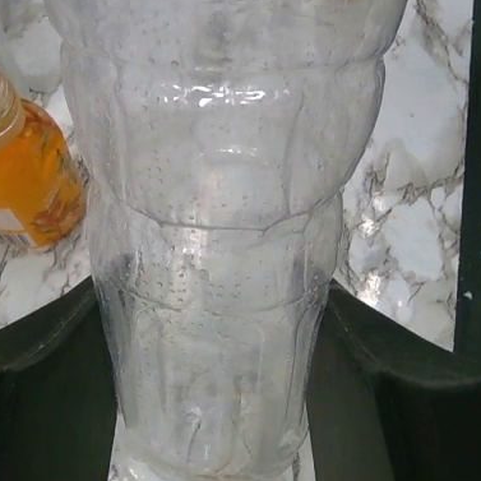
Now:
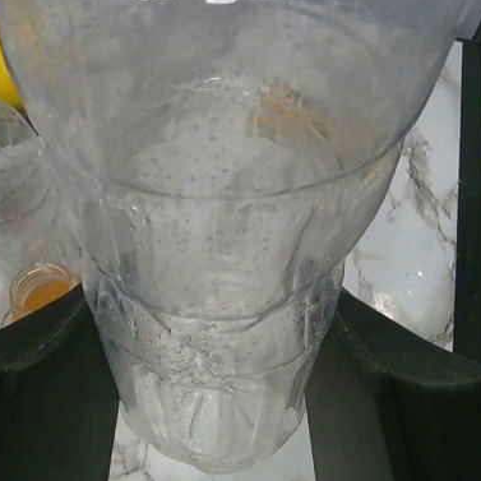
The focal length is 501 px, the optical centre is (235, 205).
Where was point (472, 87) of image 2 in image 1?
out of view
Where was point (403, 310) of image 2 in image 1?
[408, 152]
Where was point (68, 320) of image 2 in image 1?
on the gripper
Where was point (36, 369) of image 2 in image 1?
on the gripper
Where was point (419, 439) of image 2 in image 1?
on the gripper
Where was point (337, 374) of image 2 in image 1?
on the gripper
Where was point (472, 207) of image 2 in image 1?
out of view
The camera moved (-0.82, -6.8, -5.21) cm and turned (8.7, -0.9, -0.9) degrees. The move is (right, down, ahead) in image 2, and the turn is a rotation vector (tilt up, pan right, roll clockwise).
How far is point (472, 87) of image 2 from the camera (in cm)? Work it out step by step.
Same point in image 1: out of view, so can't triangulate
Depth ≈ 59.2 cm
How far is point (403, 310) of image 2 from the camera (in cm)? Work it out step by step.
Same point in image 1: (408, 152)
Lens distortion: small
Corrected for the turn = (408, 152) rotated by (-8.7, 0.9, 0.9) degrees = (416, 231)
Disparity in y = 231 - 310 = -79 px
Pixels from centre = 231 - 205 = 26 px
Depth = (focal length × move down - pixels from centre × move ahead) / disparity = (501 × (-6.8) - 26 × (-5.21)) / (-79) = (-3406.8 - (-135.46)) / (-79) = -3271.34 / (-79) = 41.4 cm
